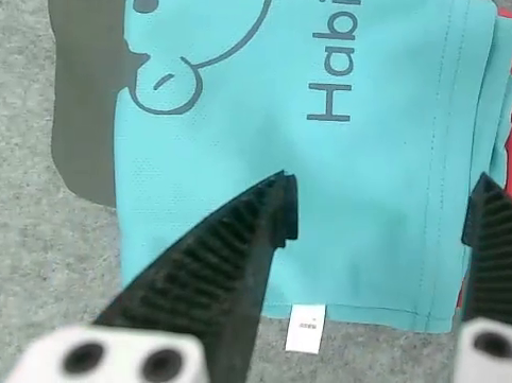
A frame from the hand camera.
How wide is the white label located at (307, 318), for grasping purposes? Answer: 1.4 centimetres.
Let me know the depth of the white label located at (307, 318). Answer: 20.6 centimetres.
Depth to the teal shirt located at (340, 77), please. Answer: 20.4 centimetres.
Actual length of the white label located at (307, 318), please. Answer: 2.0 centimetres.
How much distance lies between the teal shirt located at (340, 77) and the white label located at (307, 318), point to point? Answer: 10.3 centimetres.
